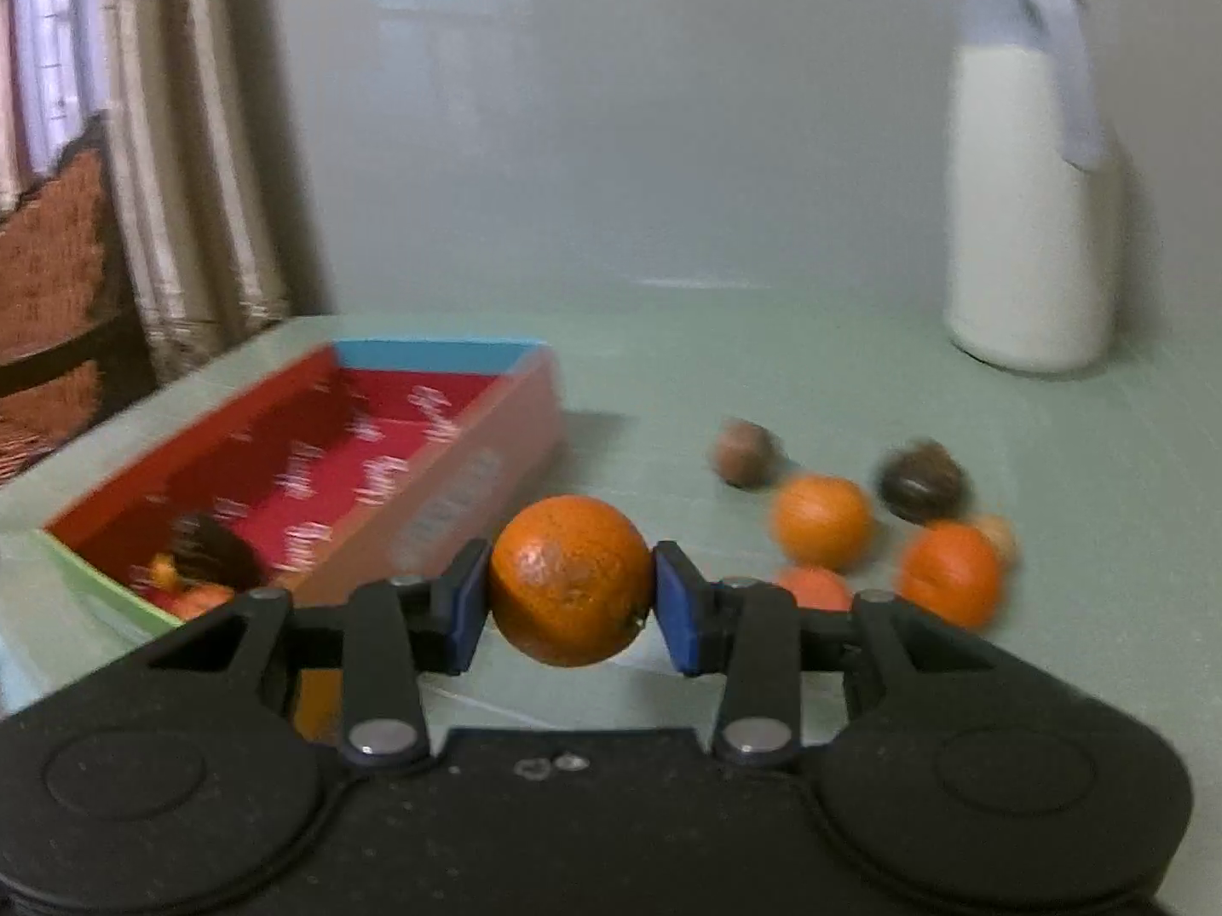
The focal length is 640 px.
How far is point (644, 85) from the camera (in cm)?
50.0
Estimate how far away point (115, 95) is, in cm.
58.9
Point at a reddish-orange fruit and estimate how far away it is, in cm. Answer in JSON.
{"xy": [571, 577], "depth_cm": 11.7}
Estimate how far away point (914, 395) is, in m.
0.34
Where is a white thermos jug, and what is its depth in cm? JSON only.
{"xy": [1030, 173], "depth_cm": 28.3}
